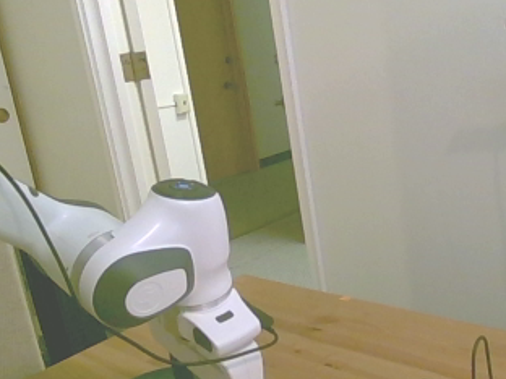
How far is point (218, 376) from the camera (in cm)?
74.9
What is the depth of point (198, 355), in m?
0.769
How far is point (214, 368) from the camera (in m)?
0.749
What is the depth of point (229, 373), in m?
0.711
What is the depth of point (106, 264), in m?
0.623
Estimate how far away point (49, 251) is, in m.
0.678
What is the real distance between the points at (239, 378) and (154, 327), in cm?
18.2
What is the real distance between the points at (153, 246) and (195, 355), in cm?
19.2
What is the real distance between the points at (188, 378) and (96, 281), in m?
0.283
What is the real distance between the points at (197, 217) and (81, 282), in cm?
13.0
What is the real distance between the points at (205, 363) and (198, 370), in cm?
2.5
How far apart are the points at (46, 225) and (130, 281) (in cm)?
12.9
